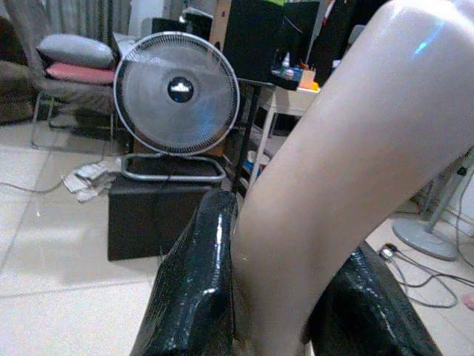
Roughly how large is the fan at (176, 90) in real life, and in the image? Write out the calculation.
Real size ≈ 49.2 cm
Edge pixels: (176, 32), (176, 180)
Apparent size = 180 - 32 = 148 px
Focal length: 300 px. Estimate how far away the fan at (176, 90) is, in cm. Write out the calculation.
Distance from the camera = focal length · real size / apparent size = 300 · 49.2 / 148 = 99.7 cm
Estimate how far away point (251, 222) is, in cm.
6.1
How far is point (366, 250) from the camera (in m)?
0.064
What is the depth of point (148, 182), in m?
0.995
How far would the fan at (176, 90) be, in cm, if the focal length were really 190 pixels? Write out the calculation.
Distance from the camera = focal length · real size / apparent size = 190 · 49.2 / 148 = 63.2 cm
